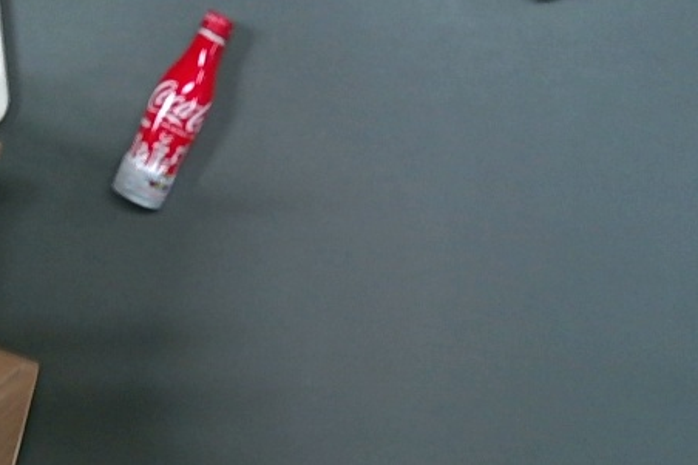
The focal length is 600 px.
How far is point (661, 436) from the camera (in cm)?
69.5
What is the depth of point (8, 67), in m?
0.596
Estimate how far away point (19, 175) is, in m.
0.625
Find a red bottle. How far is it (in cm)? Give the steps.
Pixel: (179, 101)
Endpoints: (131, 199), (223, 15)
Size in pixels = √((223 − 131)² + (199 − 15)²) = 206 px
True size ≈ 19.4 cm
Depth = focal length × true size / size in pixels = 600 × 19.4 / 206 = 56.5 cm
